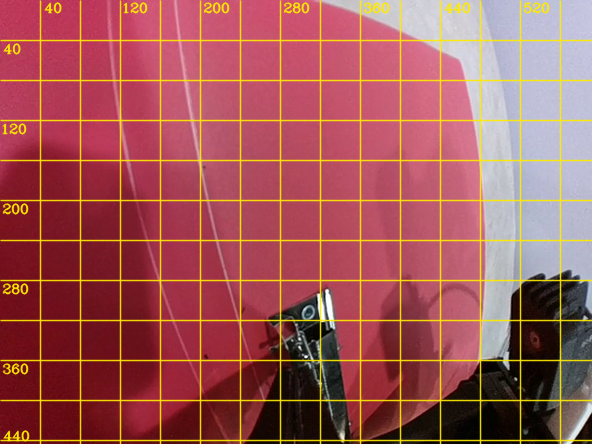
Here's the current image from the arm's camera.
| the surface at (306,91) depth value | 108mm |
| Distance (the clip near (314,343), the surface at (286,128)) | 75mm |
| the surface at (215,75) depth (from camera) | 84mm |
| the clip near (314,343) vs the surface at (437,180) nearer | the clip near (314,343) |
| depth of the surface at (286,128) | 102mm |
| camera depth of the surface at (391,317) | 150mm |
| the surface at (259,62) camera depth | 94mm |
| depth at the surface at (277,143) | 100mm |
